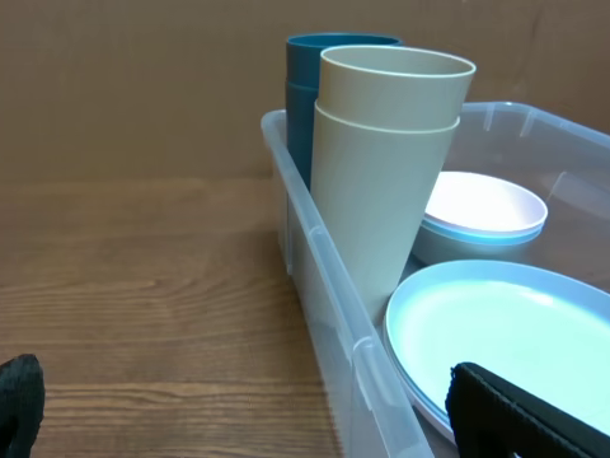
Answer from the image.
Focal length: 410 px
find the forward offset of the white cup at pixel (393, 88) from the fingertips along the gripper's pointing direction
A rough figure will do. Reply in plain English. 6 inches in the pointing direction.
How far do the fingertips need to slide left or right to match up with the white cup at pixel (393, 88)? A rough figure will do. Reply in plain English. Around 3 inches right.
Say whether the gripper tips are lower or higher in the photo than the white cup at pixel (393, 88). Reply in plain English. The gripper tips are lower in the photo.
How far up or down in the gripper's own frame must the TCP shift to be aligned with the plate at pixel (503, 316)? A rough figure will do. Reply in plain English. The up/down offset of the plate at pixel (503, 316) from the tool axis, in the end effector's frame, is 5 inches down.
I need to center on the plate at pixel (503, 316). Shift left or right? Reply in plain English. That's right.
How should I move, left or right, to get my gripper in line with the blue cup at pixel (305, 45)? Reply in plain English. From what I can see, right.
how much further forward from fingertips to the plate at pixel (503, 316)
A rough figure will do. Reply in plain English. 7 inches.
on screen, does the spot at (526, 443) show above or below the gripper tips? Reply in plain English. The spot at (526, 443) appears below the gripper tips in the frame.
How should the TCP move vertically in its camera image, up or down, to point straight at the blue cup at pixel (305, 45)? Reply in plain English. It has to go up to point at the blue cup at pixel (305, 45).
